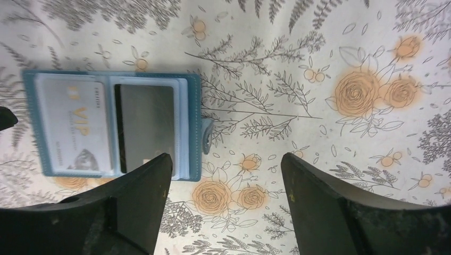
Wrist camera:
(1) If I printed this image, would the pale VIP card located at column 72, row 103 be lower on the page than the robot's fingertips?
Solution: no
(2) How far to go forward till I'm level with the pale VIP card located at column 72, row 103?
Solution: 0.066 m
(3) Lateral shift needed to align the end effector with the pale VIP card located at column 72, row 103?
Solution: 0.137 m left
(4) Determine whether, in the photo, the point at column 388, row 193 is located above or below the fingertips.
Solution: below
